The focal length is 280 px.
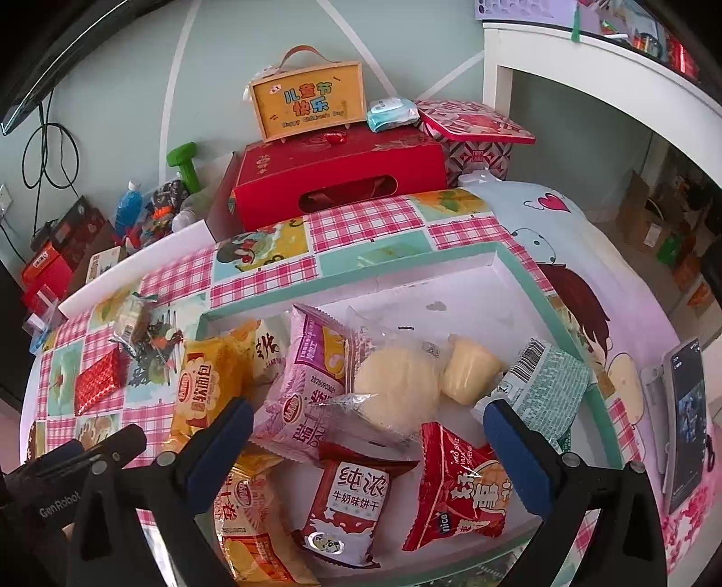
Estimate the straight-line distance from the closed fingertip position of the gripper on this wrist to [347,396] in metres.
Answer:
0.03

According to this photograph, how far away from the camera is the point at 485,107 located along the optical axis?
0.43 metres

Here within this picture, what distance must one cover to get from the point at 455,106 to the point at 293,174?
1.198 feet

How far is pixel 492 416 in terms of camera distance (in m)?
0.10

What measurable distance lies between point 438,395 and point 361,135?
0.45 metres

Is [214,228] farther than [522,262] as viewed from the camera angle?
Yes

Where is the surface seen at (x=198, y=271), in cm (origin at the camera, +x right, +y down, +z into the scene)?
(-20.2, -5.7, 28.9)

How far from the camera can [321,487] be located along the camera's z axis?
141 millimetres

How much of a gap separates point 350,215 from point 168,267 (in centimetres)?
25.3

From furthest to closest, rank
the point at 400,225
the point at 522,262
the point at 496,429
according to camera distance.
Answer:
the point at 400,225, the point at 522,262, the point at 496,429

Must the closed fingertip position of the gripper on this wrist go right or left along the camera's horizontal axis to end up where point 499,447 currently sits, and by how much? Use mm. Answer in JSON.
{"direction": "right", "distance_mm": 48}

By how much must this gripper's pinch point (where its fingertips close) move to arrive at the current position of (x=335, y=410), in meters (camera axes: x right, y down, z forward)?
(-0.019, 0.018, 0.029)

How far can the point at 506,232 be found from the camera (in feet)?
0.92

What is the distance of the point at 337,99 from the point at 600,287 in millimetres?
506

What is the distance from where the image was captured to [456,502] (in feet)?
0.36

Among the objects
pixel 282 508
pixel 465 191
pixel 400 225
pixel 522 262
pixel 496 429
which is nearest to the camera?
pixel 496 429

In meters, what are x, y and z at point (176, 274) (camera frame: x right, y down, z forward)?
(-0.239, -0.055, 0.290)

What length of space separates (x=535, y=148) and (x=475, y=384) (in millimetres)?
859

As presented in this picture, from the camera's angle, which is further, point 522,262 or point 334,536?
point 522,262

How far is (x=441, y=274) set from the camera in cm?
24.9

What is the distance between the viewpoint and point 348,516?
12.9cm

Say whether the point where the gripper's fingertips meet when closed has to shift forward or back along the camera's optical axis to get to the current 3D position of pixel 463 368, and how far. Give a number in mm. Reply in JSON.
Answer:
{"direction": "forward", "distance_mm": 37}

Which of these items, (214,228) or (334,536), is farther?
(214,228)

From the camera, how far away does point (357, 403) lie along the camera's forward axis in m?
0.16

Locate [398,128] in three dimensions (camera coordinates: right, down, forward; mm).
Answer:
(60, -355, 429)

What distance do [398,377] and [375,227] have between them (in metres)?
0.19

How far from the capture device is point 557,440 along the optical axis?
0.373ft
